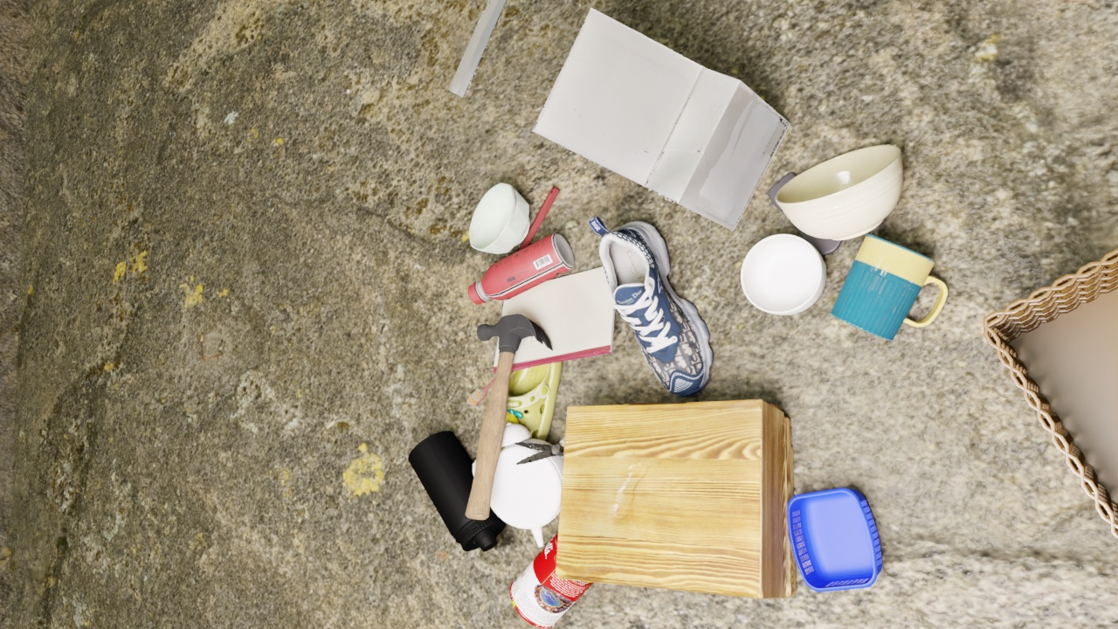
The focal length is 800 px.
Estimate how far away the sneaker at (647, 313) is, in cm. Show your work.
Opposite edges: (595, 216), (684, 396)
Real size across the line of sight ≈ 27.5 cm
Size in pixels = √((684 − 595)² + (396 − 216)²) = 201 px
Distance = focal length × real size ÷ size in pixels = 800 × 27.5 ÷ 201 = 109.5 cm
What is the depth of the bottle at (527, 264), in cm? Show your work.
Opposite edges: (468, 295), (571, 248)
Real size across the line of sight ≈ 17.8 cm
Size in pixels = √((571 − 468)² + (295 − 248)²) = 113 px
Distance = focal length × real size ÷ size in pixels = 800 × 17.8 ÷ 113 = 126.0 cm
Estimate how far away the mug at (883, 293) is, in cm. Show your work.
Opposite edges: (849, 270), (940, 311)
Real size across the line of sight ≈ 11.9 cm
Size in pixels = √((940 − 849)² + (311 − 270)²) = 100 px
Distance = focal length × real size ÷ size in pixels = 800 × 11.9 ÷ 100 = 95.2 cm
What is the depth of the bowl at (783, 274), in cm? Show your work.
Opposite edges: (740, 275), (826, 275)
Real size across the line of sight ≈ 11.1 cm
Size in pixels = 826 − 740 = 86 px
Distance = focal length × real size ÷ size in pixels = 800 × 11.1 ÷ 86 = 103.3 cm
